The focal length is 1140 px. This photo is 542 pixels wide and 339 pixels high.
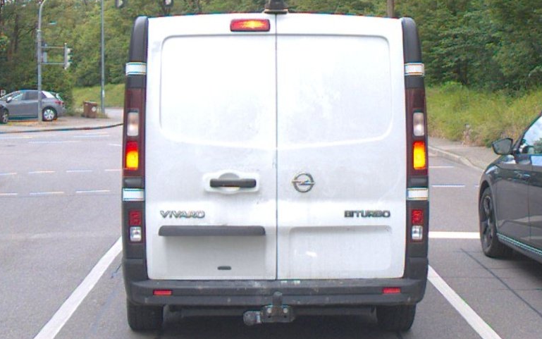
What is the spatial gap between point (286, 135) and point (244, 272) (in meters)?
0.78

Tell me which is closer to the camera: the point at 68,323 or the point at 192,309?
the point at 192,309

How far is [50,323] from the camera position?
752cm

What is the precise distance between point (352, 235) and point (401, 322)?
0.59 meters

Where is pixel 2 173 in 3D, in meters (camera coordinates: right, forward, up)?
(-5.16, 21.94, -0.06)

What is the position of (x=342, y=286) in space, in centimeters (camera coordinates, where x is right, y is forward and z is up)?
(42, 660, -64)

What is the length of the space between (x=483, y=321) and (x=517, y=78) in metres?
32.4

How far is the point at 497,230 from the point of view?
10503 millimetres

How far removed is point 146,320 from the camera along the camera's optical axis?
7090 mm

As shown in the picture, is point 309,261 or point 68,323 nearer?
point 309,261

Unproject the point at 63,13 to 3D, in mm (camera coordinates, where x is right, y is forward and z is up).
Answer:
(-12602, 68787, 9050)

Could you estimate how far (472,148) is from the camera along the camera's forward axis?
25.8m

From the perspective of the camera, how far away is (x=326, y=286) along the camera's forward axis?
258 inches

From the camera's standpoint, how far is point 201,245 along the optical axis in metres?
6.58

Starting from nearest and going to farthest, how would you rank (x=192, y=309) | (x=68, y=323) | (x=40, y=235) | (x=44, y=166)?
(x=192, y=309) → (x=68, y=323) → (x=40, y=235) → (x=44, y=166)

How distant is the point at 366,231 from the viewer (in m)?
6.63

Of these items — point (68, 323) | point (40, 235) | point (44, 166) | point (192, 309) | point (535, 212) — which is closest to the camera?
point (192, 309)

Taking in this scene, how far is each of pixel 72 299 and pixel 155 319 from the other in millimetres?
1487

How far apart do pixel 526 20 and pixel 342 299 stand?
96.8ft

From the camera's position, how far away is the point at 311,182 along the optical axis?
6535mm

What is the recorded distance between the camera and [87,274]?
9.54 m

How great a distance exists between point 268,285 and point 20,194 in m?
11.3

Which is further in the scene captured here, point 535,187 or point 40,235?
point 40,235
